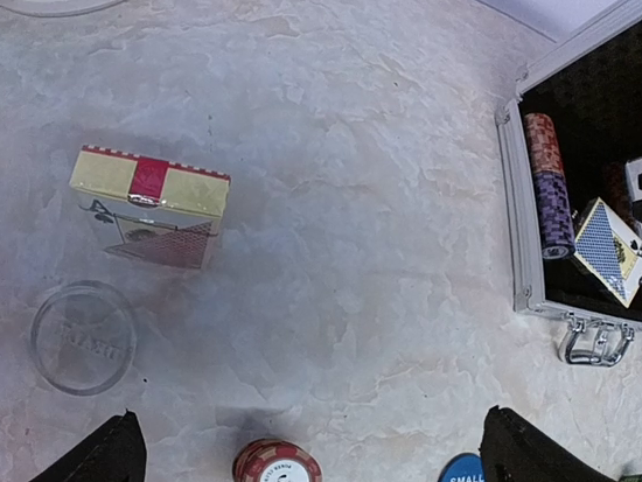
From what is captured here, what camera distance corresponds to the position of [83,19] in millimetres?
267

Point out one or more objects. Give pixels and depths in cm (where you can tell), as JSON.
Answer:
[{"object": "red card deck", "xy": [149, 204], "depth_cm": 15.1}, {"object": "clear round disc", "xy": [83, 336]}]

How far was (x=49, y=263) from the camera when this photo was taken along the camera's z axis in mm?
206

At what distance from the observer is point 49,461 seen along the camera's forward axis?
0.557 feet

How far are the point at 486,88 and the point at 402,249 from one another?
23.5 centimetres

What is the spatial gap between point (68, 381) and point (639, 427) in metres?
0.52

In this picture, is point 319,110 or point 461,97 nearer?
point 319,110

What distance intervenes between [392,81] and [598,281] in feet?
0.87

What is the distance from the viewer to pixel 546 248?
1.005 ft

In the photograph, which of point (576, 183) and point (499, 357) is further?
point (576, 183)

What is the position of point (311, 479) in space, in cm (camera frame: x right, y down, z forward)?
(-0.4, 12.1, 18.6)

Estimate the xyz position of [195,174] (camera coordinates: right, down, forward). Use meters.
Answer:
(-0.050, -0.027, 0.159)

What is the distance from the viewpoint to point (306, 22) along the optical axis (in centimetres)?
34.1

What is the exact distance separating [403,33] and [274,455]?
39.2 centimetres

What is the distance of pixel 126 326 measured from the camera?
8.28 inches

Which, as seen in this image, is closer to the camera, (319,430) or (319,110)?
(319,430)

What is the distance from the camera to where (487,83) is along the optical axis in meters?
0.41

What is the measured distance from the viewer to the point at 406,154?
323mm
